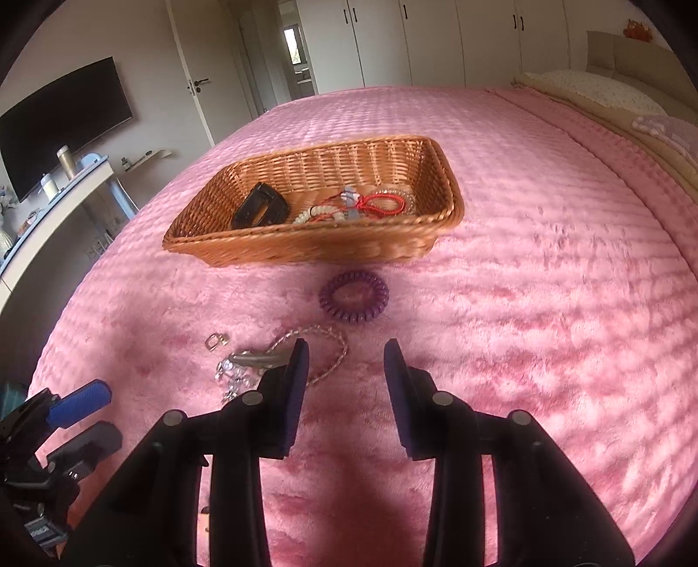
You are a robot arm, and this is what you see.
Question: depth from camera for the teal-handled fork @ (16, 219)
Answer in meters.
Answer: not in the image

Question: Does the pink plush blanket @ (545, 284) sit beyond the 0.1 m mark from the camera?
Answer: yes

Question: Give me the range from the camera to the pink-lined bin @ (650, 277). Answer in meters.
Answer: no pink-lined bin in view

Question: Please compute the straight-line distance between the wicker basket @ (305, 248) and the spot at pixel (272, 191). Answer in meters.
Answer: around 0.083 m

